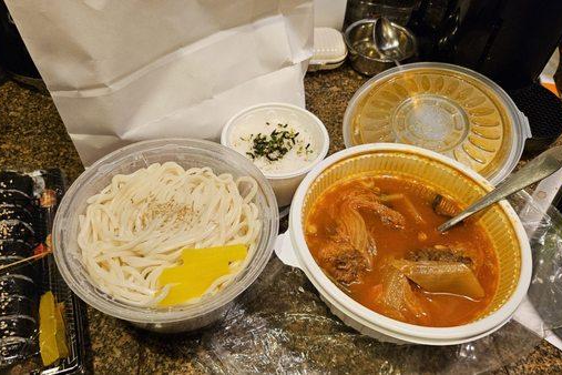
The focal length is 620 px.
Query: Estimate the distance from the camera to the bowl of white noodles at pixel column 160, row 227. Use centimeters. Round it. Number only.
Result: 52
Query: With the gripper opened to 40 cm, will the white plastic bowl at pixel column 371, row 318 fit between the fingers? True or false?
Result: true
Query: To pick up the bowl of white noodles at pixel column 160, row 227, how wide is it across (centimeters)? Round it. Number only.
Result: 19
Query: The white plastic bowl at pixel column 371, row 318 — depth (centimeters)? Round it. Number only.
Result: 44
